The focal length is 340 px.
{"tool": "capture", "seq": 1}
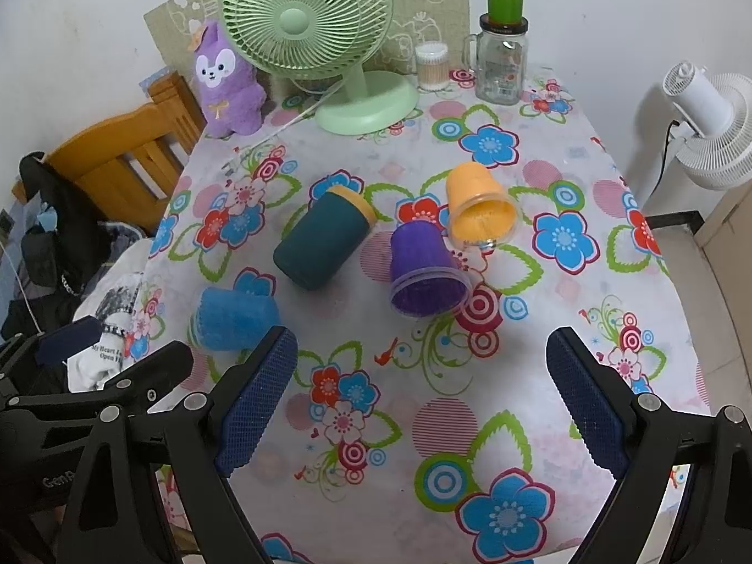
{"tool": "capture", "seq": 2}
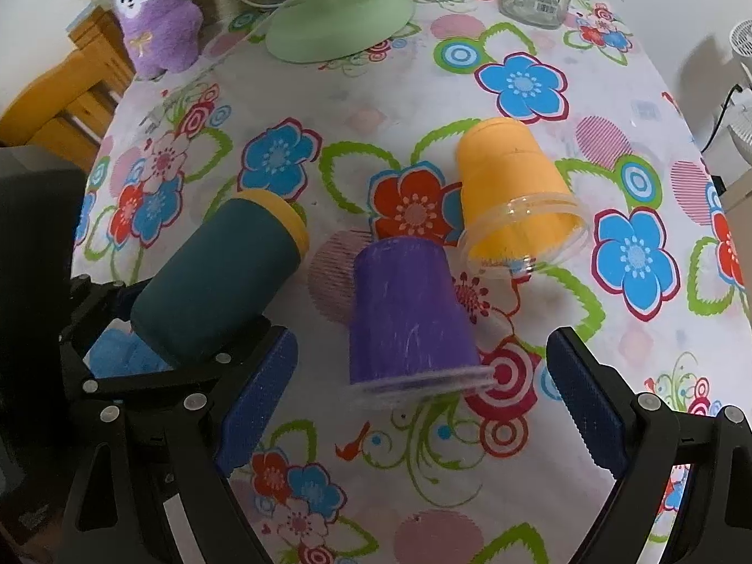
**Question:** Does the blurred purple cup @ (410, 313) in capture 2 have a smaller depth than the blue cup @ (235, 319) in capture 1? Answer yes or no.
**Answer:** Yes

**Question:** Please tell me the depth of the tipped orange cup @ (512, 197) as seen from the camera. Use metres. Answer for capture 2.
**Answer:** 0.157 meters

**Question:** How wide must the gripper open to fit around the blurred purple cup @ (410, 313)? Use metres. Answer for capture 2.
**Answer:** 0.056 meters

